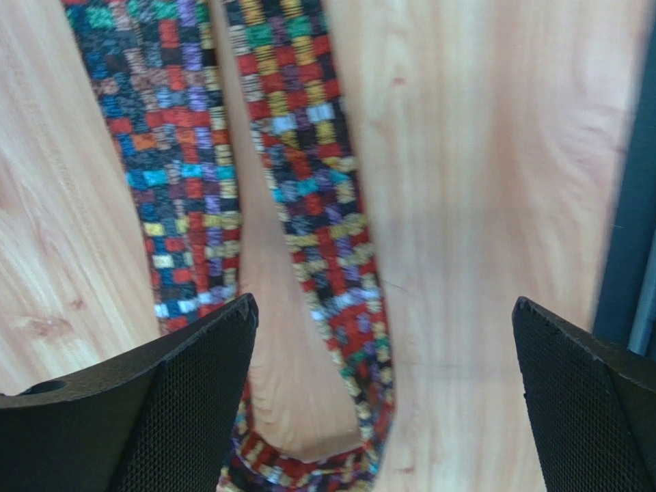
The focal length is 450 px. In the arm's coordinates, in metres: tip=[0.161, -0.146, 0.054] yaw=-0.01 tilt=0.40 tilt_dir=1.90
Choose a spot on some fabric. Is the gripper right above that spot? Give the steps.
Fabric: pixel (145, 38)
Spot straight below the gripper: (401, 240)
Error right in the image ≈ -0.093 m
Error up in the image ≈ 0.078 m
Image right, in the arm's axes = (cos(yaw), sin(yaw)) = (cos(-0.01), sin(-0.01)) = (1.000, -0.010)
Image up, in the arm's axes = (-sin(yaw), cos(yaw)) = (0.010, 1.000)
Move = error right · image right + error up · image up = -0.093 · (1.000, -0.010) + 0.078 · (0.010, 1.000) = (-0.092, 0.079) m
Goal = tip + move = (0.161, -0.146) + (-0.092, 0.079) = (0.069, -0.067) m
Length of the move = √((-0.092)² + 0.079²) = 0.121 m
Lined up (within 0.02 m)? 0.121 ≥ 0.02, so no
